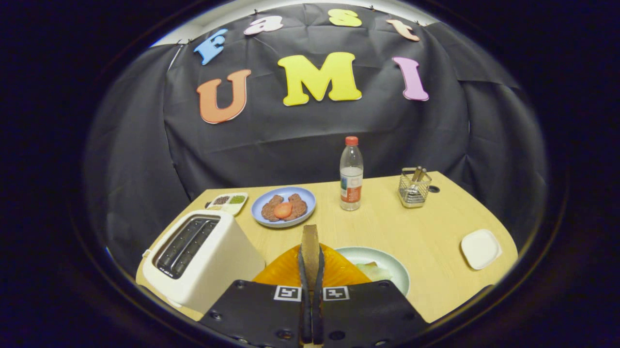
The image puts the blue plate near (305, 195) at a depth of 53.8 centimeters.
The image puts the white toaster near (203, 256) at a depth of 11.9 centimeters.
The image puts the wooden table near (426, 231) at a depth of 29.7 centimeters.
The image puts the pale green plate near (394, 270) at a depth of 20.9 centimeters.
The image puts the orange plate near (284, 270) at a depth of 8.9 centimeters.
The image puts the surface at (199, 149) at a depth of 66.4 centimeters.
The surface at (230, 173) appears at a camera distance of 73.7 centimeters.
